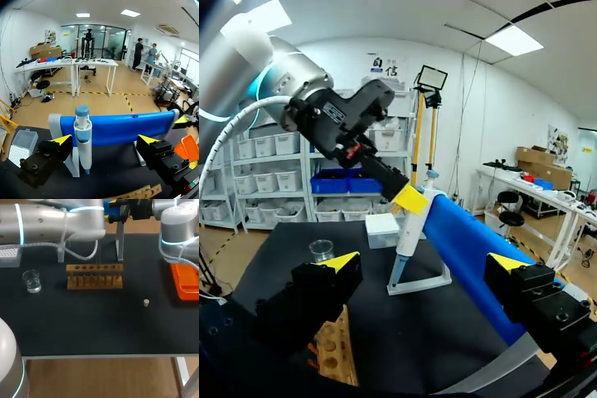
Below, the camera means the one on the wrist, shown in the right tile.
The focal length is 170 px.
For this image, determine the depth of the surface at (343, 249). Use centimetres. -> About 55.3 cm.
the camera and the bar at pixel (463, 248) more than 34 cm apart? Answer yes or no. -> No.
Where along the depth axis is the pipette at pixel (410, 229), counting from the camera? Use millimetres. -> About 267 mm.
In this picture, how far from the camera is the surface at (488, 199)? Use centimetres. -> About 256.8 cm.
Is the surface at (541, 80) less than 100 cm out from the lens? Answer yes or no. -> No.
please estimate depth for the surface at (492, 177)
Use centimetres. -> About 194.0 cm.
